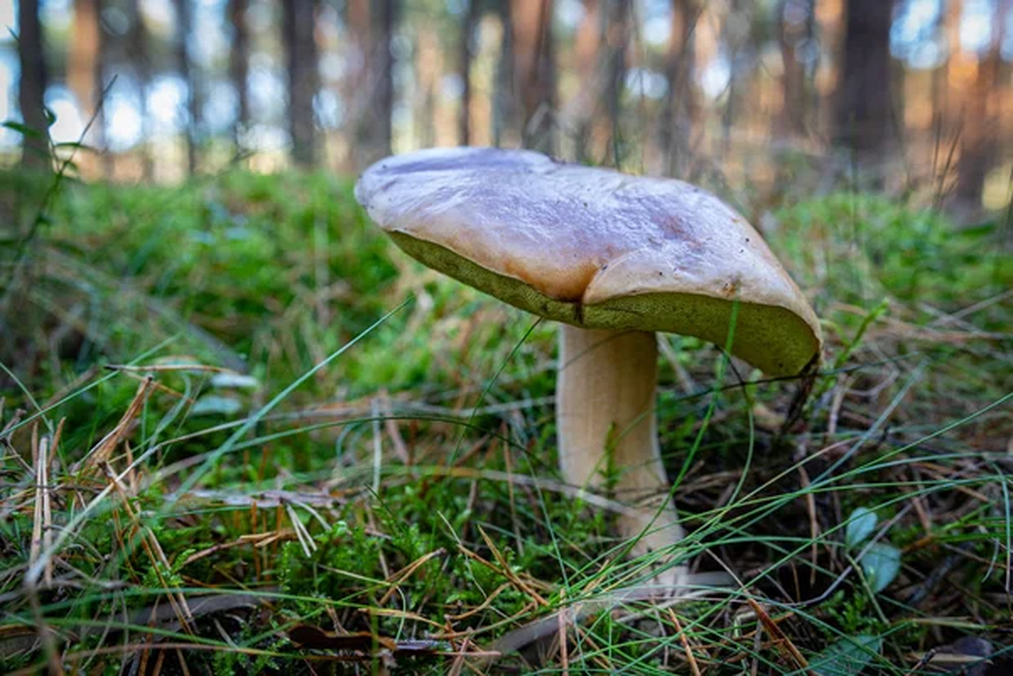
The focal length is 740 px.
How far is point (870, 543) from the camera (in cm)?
23.3
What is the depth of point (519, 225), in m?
0.188
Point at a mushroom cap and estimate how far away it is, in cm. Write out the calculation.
Position in the image: (595, 249)
Edges: (362, 178), (814, 316)
Size in the image = sqrt((814 - 362)^2 + (316 - 178)^2) = 473 px
True size ≈ 12.5 cm
Depth = focal length * true size / size in the image = 740 * 12.5 / 473 = 19.6 cm
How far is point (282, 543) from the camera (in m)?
0.224
